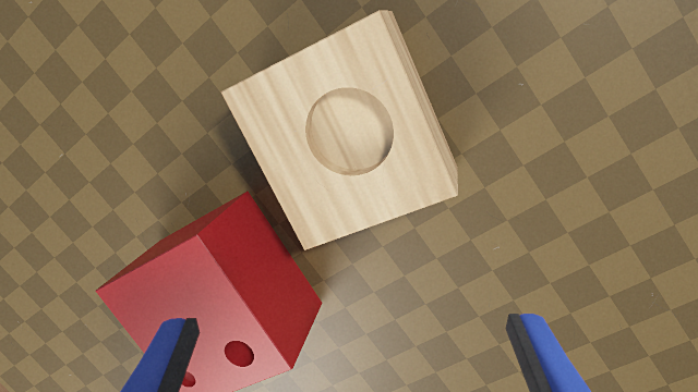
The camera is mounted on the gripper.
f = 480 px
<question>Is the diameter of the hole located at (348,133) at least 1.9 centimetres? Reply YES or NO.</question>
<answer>YES</answer>
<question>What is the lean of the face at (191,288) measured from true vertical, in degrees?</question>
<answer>90</answer>
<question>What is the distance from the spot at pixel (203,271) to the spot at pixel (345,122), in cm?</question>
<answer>10.2</answer>
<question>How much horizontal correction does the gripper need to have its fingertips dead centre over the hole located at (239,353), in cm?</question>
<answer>13.1</answer>
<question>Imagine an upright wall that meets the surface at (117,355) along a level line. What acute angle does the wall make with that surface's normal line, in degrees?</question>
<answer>0</answer>
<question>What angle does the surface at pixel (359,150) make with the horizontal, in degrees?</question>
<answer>0</answer>
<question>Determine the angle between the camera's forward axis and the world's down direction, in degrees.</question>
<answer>24</answer>
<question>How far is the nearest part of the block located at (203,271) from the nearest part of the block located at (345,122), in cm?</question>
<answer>3.5</answer>
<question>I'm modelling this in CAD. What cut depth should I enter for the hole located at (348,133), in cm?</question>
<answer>1.0</answer>
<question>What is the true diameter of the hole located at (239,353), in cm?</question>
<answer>1.7</answer>
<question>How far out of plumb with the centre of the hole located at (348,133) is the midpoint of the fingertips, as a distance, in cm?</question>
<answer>2.9</answer>
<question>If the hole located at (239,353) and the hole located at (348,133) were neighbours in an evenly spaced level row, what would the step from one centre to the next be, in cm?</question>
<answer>13.0</answer>
